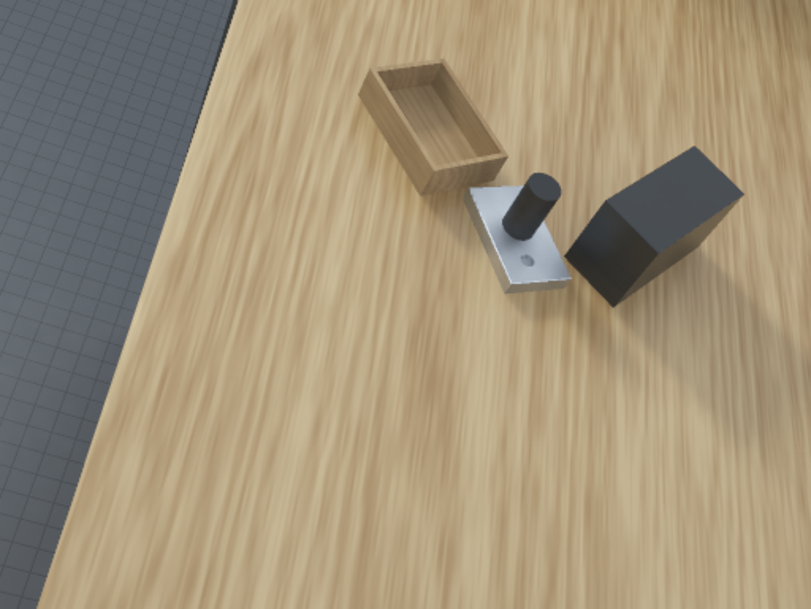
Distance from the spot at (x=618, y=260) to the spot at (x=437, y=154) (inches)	4.8 inches
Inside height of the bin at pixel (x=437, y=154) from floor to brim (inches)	0.7 inches
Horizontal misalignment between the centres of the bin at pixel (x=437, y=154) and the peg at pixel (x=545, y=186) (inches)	3.2 inches
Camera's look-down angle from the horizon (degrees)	49°
